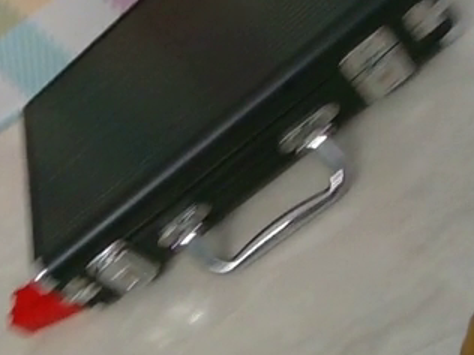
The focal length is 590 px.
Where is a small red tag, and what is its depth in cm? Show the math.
Location: (36, 309)
Edges: (30, 283), (50, 324)
Apparent size = √((50 − 30)² + (324 − 283)²) = 46 px
Physical size ≈ 3.5 cm
Distance from the camera = focal length × physical size ÷ apparent size = 590 × 3.5 ÷ 46 = 44.9 cm
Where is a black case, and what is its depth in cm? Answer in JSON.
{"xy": [170, 114], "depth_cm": 37.0}
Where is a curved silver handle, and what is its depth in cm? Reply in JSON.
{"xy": [183, 234], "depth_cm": 35.8}
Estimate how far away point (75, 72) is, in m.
0.49
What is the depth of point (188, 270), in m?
0.38
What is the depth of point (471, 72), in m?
0.32
